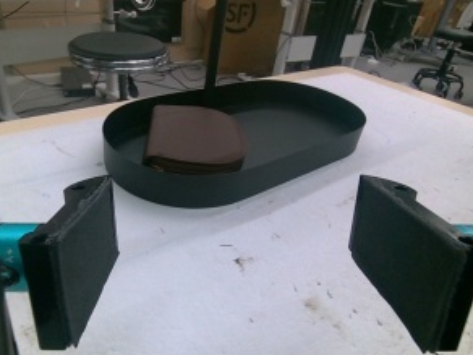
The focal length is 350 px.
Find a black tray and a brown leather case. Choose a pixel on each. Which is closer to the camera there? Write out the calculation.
Black tray: at (302, 124), depth ≈ 42.5 cm
Brown leather case: at (196, 138), depth ≈ 30.0 cm
Compare the depths: 30.0 < 42.5
Closer: brown leather case
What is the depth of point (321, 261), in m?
0.237
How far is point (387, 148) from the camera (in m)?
0.392
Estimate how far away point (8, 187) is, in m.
0.270
